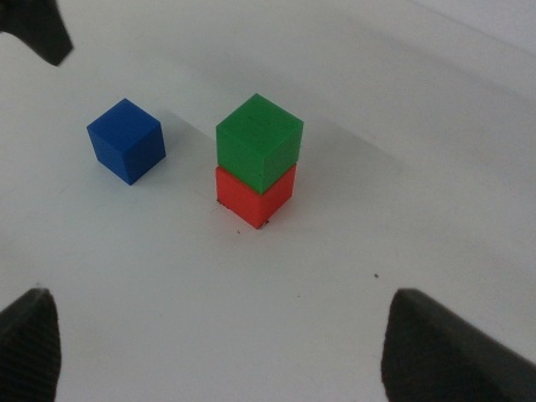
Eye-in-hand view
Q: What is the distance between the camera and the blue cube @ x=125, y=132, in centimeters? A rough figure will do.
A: 49 centimeters
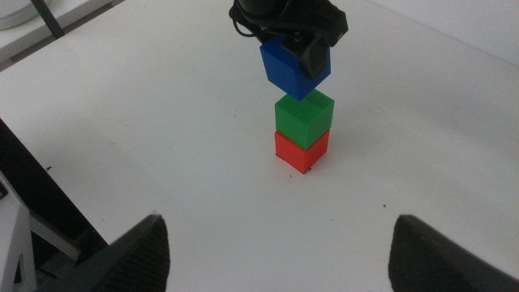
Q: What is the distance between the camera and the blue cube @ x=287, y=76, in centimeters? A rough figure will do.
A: 35 centimeters
